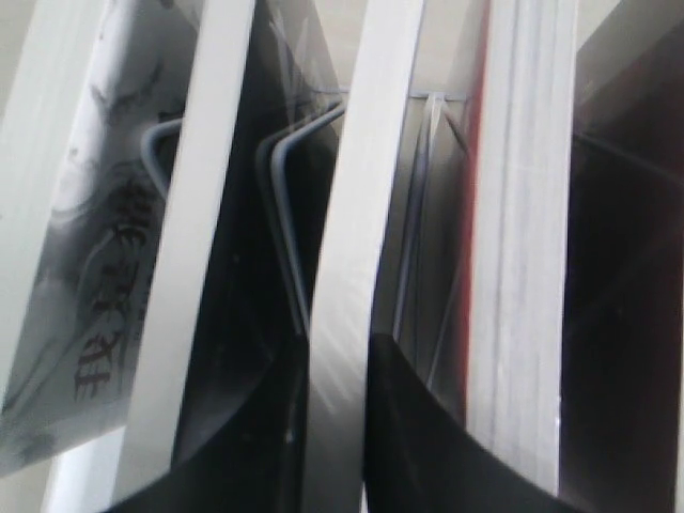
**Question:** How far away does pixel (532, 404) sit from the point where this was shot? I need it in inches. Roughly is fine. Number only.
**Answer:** 4

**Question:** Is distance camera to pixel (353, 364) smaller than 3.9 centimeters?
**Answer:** No

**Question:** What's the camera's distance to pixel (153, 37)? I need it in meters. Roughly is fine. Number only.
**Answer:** 0.14

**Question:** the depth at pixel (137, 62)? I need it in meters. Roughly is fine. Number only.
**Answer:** 0.13

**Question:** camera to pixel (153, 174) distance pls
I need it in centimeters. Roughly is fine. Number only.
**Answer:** 15

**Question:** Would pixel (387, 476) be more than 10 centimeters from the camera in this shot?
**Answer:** No

